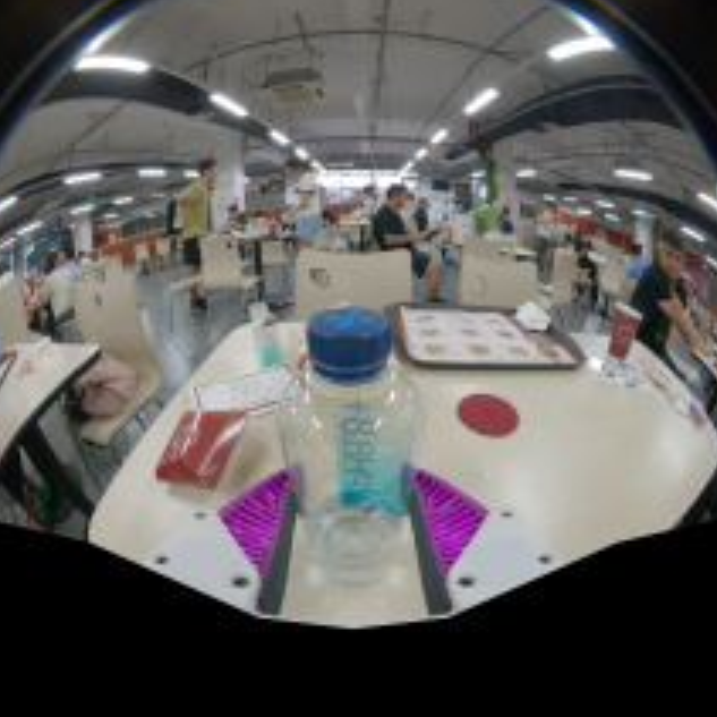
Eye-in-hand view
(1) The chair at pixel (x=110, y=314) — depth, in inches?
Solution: Around 31.8 inches.
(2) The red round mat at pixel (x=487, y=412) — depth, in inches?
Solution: Around 14.8 inches.
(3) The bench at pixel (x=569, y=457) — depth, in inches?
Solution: Around 11.3 inches.
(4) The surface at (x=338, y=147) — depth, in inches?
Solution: Around 237.3 inches.
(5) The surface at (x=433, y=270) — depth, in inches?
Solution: Around 105.5 inches.
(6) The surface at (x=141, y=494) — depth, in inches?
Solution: Around 9.2 inches.
